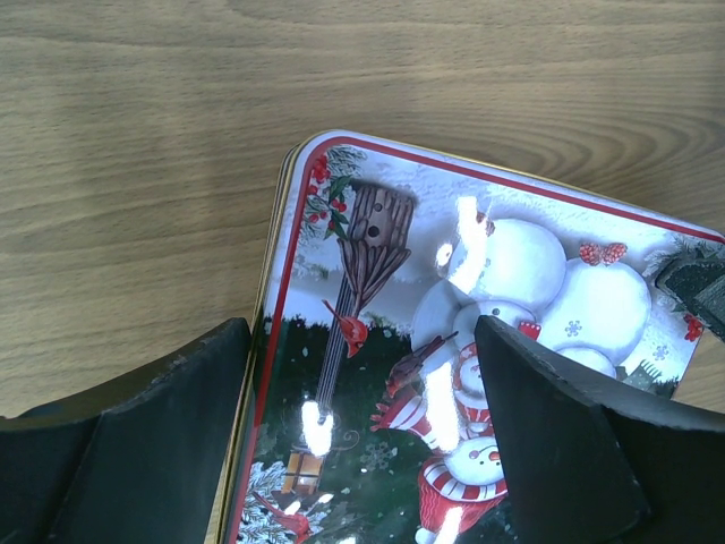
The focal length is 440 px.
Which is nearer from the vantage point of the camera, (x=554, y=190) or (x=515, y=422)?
(x=515, y=422)

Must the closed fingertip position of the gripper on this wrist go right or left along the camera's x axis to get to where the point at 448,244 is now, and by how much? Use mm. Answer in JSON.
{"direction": "right", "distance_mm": 28}

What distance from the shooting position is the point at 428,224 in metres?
0.139

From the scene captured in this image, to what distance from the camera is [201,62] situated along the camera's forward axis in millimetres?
169

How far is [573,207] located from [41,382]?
0.217 meters

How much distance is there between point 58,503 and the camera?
2.40 inches

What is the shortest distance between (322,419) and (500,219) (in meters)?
0.088

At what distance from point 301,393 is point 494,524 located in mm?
98

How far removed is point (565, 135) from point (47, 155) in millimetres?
225

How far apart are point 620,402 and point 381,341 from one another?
78 mm

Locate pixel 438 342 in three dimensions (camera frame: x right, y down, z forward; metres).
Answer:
(0.024, 0.025, 0.149)

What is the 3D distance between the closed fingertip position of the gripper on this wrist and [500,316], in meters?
0.048

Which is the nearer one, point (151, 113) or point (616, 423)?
point (616, 423)

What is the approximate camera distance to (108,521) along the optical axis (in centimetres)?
7.2

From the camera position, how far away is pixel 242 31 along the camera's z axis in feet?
0.557

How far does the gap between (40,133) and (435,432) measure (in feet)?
0.588

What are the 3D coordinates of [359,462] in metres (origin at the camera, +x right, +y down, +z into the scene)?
(-0.002, 0.067, 0.151)

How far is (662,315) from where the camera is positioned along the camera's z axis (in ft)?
0.554

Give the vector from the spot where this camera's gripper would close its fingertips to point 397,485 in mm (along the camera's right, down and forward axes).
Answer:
(13, 60, 7)

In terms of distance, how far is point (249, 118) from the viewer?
177 millimetres

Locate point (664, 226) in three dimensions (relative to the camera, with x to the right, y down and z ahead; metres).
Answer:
(0.109, -0.015, 0.160)

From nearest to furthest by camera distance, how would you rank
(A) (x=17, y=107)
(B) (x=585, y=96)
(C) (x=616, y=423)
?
1. (C) (x=616, y=423)
2. (A) (x=17, y=107)
3. (B) (x=585, y=96)

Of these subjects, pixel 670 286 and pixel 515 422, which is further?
pixel 670 286

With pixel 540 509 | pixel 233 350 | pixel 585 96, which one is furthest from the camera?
pixel 585 96

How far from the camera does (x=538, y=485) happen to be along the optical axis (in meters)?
0.097

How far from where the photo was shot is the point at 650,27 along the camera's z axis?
0.709 ft

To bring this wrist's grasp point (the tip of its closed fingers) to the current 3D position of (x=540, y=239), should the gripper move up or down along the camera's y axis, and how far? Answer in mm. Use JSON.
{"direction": "up", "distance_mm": 27}
